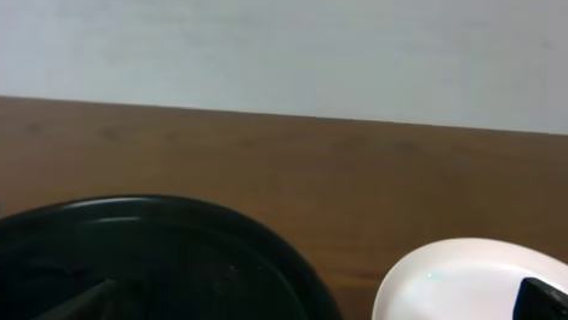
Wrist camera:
<question>How far back from the lens is the point at x=384, y=141? Reply in plain English.</question>
<answer>The camera is 552 mm from the point at x=384, y=141.</answer>
<question>What distance is there between the point at x=115, y=319 and the point at x=446, y=93? Reply in plain English.</question>
<answer>About 577 mm apart.</answer>
<question>How far away from the viewer does the point at x=276, y=144 sit? Reply in plain English.</question>
<answer>It's roughly 539 mm from the lens.</answer>
<question>Estimate the camera's range to the point at x=80, y=137. Reply in plain English.</question>
<answer>549 mm, roughly.</answer>
<question>Could you tell me how far apart the point at x=500, y=129 and the point at x=80, y=137 really are? Reply in plain English.</question>
<answer>They're about 614 mm apart.</answer>
